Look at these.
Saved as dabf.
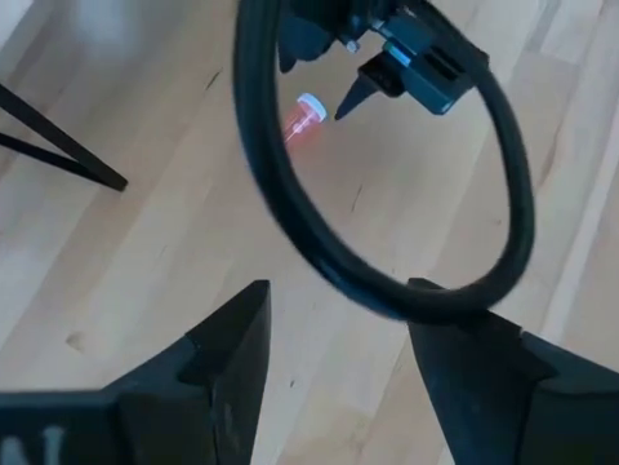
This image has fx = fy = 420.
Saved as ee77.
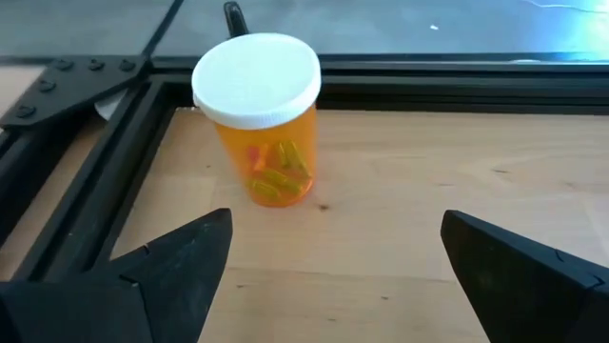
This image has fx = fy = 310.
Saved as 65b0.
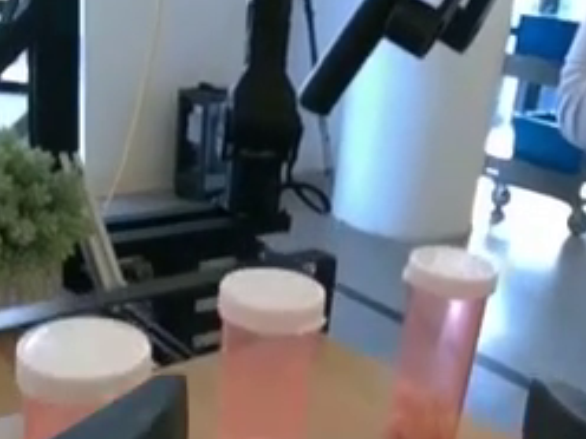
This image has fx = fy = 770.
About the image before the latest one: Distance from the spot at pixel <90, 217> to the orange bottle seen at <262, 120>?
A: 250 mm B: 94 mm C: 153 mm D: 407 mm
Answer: B: 94 mm
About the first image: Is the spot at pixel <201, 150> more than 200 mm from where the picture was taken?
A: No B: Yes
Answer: B: Yes
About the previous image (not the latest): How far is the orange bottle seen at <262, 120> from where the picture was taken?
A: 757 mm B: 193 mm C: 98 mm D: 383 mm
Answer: C: 98 mm
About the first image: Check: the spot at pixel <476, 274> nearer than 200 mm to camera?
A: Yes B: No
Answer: B: No
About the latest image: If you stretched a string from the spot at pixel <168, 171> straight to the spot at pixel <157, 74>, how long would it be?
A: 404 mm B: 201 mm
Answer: A: 404 mm
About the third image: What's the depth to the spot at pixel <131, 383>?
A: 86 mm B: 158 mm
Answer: B: 158 mm
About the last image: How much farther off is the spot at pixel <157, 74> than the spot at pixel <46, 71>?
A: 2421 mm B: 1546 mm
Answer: A: 2421 mm
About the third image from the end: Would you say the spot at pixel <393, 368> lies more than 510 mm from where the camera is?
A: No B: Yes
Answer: A: No
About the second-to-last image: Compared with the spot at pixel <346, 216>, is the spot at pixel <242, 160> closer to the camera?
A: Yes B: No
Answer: A: Yes
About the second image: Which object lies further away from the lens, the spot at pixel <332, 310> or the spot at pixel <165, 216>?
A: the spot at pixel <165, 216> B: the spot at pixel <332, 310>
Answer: A: the spot at pixel <165, 216>
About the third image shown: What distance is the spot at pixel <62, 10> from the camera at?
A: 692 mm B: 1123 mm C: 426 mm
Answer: A: 692 mm
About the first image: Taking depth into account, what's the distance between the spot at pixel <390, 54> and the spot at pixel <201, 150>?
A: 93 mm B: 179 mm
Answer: B: 179 mm
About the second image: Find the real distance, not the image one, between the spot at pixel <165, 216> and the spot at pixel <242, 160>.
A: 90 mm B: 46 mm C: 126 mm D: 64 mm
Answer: D: 64 mm
